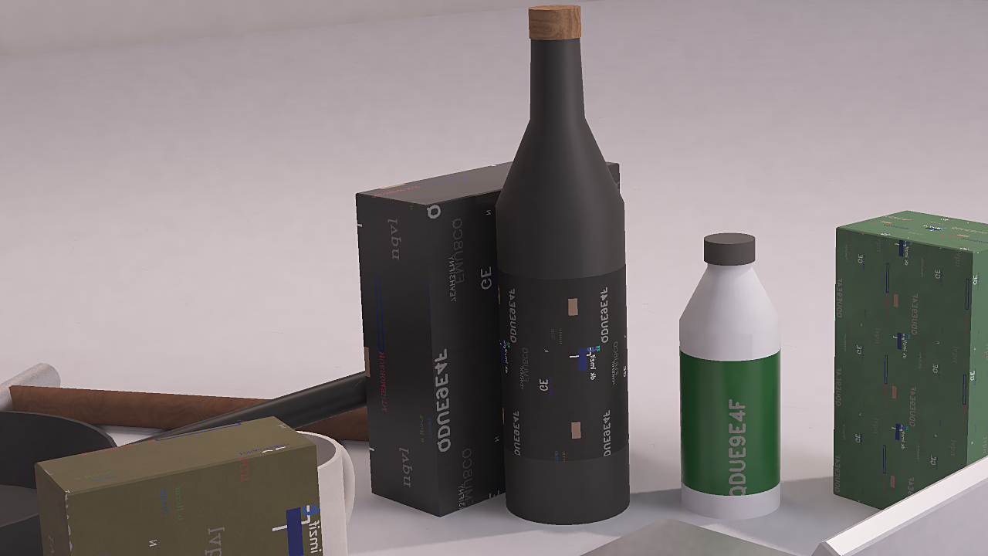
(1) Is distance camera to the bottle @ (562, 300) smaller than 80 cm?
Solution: No.
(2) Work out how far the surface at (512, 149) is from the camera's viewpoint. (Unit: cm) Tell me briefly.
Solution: The estimated depth of the surface at (512, 149) from the camera is 235.4 cm.
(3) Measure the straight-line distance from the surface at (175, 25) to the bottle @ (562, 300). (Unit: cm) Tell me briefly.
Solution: The distance of the surface at (175, 25) from the bottle @ (562, 300) is about 305.9 cm.
